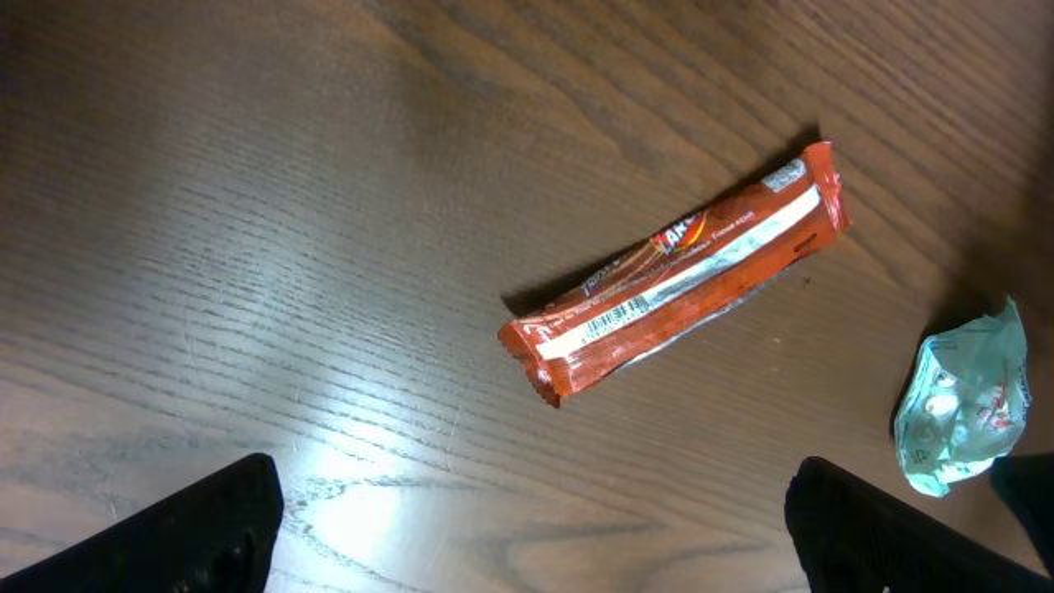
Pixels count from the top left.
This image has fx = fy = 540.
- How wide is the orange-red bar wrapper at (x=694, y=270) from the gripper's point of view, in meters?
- 0.046 m
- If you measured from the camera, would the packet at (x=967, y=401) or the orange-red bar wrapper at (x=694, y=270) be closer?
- the orange-red bar wrapper
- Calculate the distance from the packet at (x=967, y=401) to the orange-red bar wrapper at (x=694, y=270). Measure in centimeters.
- 19.3 cm
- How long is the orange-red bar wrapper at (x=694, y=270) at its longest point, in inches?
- 6.7 in
